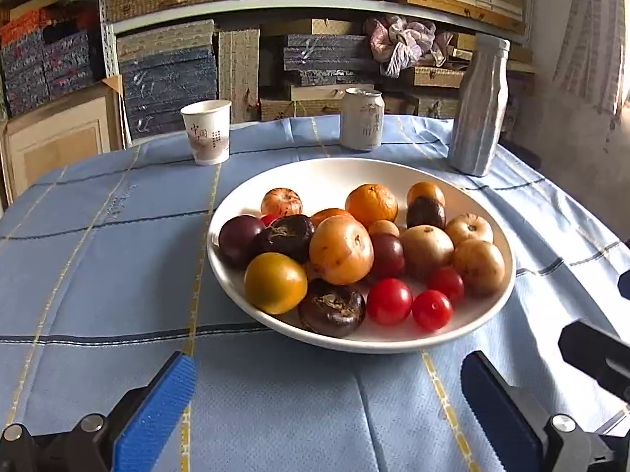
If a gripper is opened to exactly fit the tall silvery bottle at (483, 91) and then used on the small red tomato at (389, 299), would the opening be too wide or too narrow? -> too wide
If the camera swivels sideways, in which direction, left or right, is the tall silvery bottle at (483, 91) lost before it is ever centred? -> left
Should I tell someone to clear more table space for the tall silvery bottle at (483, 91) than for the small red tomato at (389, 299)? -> yes
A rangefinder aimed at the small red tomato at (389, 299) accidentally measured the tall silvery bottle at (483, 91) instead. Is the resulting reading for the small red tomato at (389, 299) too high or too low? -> too high
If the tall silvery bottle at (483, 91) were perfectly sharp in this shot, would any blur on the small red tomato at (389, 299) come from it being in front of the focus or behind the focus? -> in front of the focus
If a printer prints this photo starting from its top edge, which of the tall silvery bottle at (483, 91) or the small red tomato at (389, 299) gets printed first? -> the tall silvery bottle
